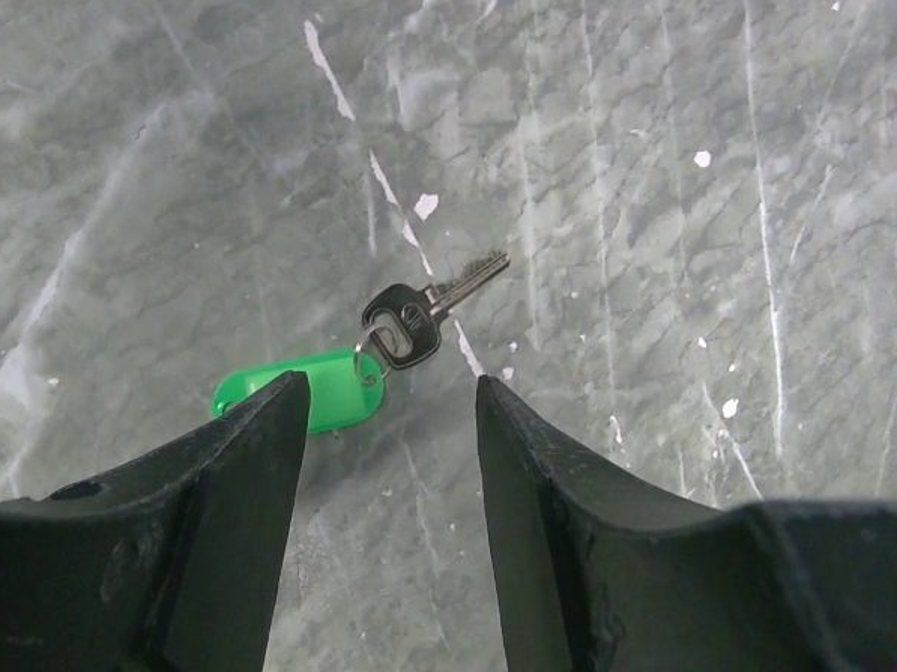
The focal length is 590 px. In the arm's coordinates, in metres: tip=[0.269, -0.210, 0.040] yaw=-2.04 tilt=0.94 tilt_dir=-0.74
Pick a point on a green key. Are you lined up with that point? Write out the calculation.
Green key: at (341, 400)
Spot straight below the gripper: (387, 379)
Error right in the picture ~ -0.014 m
Error up in the picture ~ -0.006 m
Picture right, in the arm's axes = (cos(yaw), sin(yaw)) = (cos(-2.04), sin(-2.04)) = (-0.452, -0.892)
Picture up, in the arm's axes = (-sin(yaw), cos(yaw)) = (0.892, -0.452)
Move = error right * picture right + error up * picture up = -0.014 * (-0.452, -0.892) + (-0.006) * (0.892, -0.452) = (0.001, 0.015) m
Goal = tip + move = (0.269, -0.210) + (0.001, 0.015) = (0.270, -0.195) m
Distance to move = sqrt(0.001**2 + 0.015**2) = 0.015 m
Lined up (within 0.02 m)? 0.015 < 0.02, so yes
